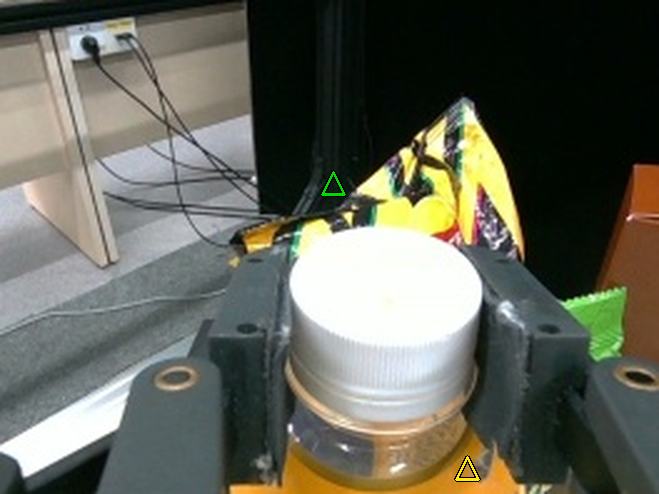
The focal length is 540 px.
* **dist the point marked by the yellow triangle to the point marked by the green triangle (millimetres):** 1321
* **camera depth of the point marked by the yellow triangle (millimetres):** 88
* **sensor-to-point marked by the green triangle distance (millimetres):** 1394
